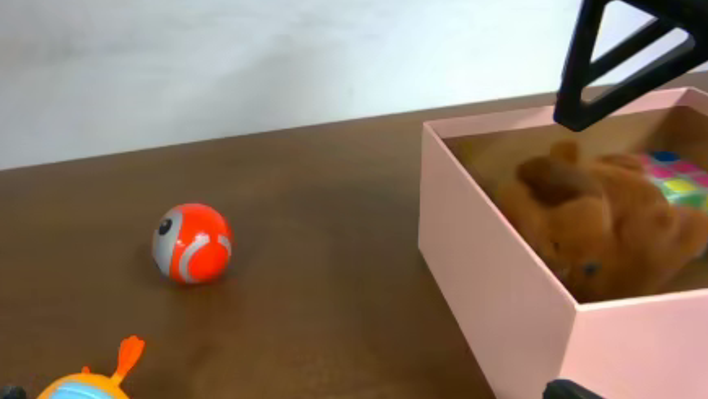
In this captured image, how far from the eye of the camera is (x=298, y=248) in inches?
16.67

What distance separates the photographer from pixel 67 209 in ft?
1.624

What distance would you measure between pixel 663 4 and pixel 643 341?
0.146 meters

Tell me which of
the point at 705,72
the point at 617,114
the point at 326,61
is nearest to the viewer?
the point at 617,114

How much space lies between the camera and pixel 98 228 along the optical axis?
18.11 inches

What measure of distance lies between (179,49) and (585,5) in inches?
16.64

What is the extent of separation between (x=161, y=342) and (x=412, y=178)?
0.909ft

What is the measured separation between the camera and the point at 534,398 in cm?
25.0

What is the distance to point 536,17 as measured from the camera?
63.7cm

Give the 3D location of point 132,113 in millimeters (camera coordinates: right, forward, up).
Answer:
(-251, 578, 98)

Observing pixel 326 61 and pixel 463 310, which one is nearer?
pixel 463 310

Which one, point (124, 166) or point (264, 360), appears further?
point (124, 166)

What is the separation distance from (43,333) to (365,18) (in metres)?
0.445

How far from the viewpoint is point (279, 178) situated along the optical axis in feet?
1.724

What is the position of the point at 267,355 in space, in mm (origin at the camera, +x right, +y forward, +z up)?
(-55, 326, -99)

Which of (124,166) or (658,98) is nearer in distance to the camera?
(658,98)

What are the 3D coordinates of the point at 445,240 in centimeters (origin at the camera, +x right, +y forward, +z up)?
(5.9, 35.7, -2.7)

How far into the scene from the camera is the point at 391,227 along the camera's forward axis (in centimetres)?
44.3

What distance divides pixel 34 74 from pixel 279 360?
1.417 feet

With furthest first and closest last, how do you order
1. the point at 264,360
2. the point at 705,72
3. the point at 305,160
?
the point at 705,72
the point at 305,160
the point at 264,360

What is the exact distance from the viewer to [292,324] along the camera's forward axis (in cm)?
34.9

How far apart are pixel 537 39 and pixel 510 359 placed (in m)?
0.480

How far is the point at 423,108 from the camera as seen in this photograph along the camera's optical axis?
65.8 centimetres
